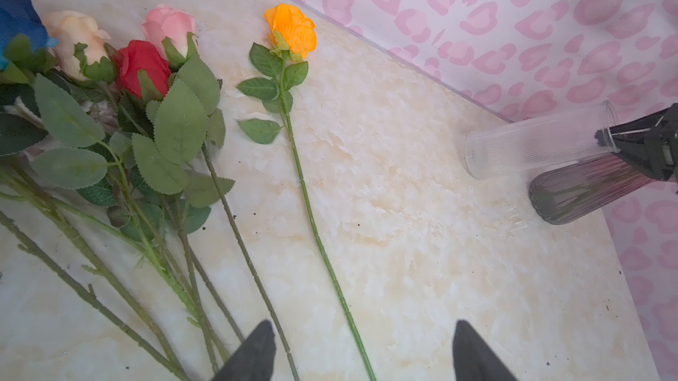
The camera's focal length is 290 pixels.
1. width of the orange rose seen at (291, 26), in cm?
6.2 centimetres
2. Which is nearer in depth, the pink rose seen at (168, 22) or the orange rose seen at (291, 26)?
the pink rose
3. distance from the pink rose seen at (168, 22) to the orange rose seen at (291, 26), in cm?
14.5 centimetres
